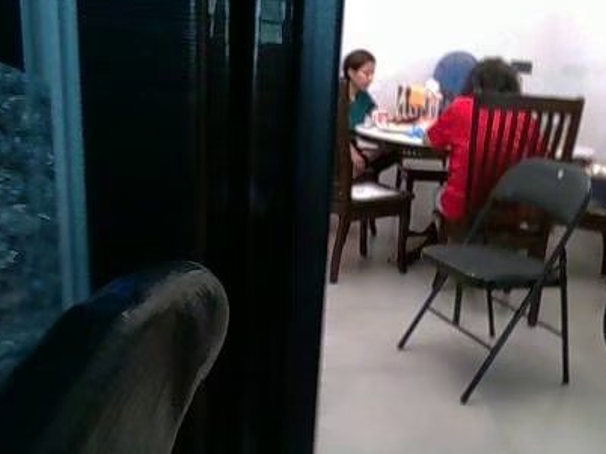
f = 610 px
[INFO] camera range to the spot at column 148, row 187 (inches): 6
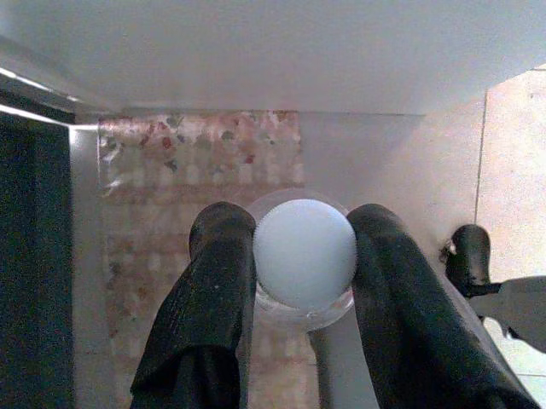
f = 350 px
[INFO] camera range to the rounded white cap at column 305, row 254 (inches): 3
